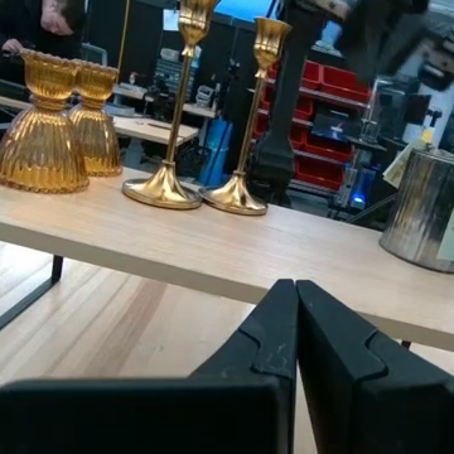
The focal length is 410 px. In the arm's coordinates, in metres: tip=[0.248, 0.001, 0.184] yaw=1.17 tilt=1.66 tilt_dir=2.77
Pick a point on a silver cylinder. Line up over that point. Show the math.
Silver cylinder: at (448, 188)
Where the gripper would land: below the image
Error right in the image ≈ 0.134 m
Error up in the image ≈ 0.221 m
Image right, in the arm's axes = (cos(yaw), sin(yaw)) = (cos(1.17), sin(1.17)) = (0.390, 0.921)
Image up, in the arm's axes = (-sin(yaw), cos(yaw)) = (-0.921, 0.390)
Move = error right × image right + error up × image up = 0.134 × (0.390, 0.921) + 0.221 × (-0.921, 0.390) = (-0.151, 0.210) m
Target = tip + move = (0.248, 0.001) + (-0.151, 0.210) = (0.097, 0.211) m
Distance to move = √((-0.151)² + 0.210²) = 0.259 m
Lined up before moving (within 0.02 m)? 0.259 ≥ 0.02, so no
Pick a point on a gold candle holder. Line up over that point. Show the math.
Gold candle holder: at (38, 163)
Where the gripper would land: below the image
Error right in the image ≈ -0.167 m
Error up in the image ≈ 0.189 m
Image right, in the arm's axes = (cos(yaw), sin(yaw)) = (cos(1.17), sin(1.17)) = (0.390, 0.921)
Image up, in the arm's axes = (-sin(yaw), cos(yaw)) = (-0.921, 0.390)
Move = error right × image right + error up × image up = -0.167 × (0.390, 0.921) + 0.189 × (-0.921, 0.390) = (-0.239, -0.080) m
Target = tip + move = (0.248, 0.001) + (-0.239, -0.080) = (0.009, -0.079) m
Distance to move = √((-0.239)² + (-0.080)²) = 0.252 m
Lined up before moving (within 0.02 m)? 0.252 ≥ 0.02, so no
